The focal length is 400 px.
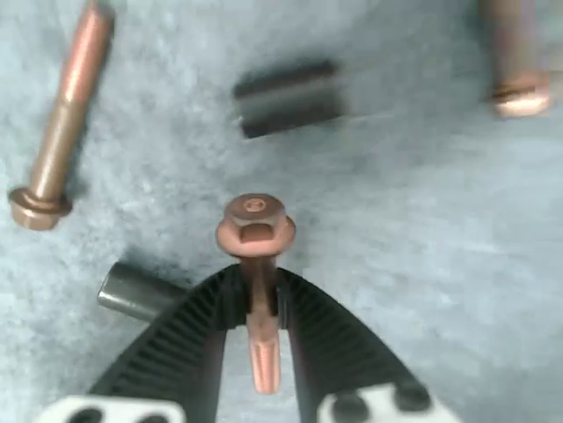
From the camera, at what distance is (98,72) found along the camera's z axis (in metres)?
0.129

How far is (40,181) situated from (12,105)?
2.8 centimetres

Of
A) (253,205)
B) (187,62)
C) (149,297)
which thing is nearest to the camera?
(253,205)

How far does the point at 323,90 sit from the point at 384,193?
0.174ft

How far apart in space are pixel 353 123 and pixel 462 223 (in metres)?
0.063

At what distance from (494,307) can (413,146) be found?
90mm

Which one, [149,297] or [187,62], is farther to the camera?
[149,297]

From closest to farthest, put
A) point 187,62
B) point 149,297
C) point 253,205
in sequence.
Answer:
1. point 253,205
2. point 187,62
3. point 149,297

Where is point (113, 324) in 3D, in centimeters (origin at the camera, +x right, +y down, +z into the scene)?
(-7.4, 5.0, 17.7)

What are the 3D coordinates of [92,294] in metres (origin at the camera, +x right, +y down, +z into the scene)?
(-0.080, 0.035, 0.170)

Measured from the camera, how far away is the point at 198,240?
0.161m

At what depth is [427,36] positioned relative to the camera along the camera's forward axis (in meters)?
0.130

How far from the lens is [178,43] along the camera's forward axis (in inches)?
5.07

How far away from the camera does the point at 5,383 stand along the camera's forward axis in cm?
18.5

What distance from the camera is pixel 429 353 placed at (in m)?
0.191

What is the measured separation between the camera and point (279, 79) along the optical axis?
0.123 metres

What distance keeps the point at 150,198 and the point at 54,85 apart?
0.162 ft

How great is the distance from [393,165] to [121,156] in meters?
0.101

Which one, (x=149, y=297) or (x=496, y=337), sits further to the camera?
(x=496, y=337)

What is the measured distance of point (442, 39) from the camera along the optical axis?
0.130m

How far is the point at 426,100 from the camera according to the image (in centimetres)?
13.9

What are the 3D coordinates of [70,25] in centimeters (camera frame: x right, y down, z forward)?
(-6.6, -5.8, 12.6)

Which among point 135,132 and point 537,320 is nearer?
point 135,132
